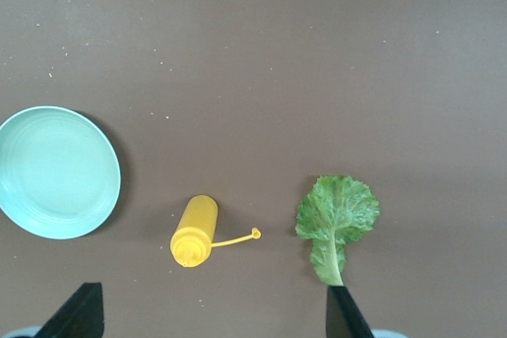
If the gripper drifted off the lettuce leaf and ended up over the yellow squeeze bottle located at 192,241, which way did it drift, right or left?
=> left
Viewing this image upside down (turned, not mirrored), which side of the lettuce leaf is the yellow squeeze bottle located at 192,241 on, left or right?
=> right
Pushing the mint-green plate located at 54,172 rightward: does that bring it nearer the image centre?
=> yes
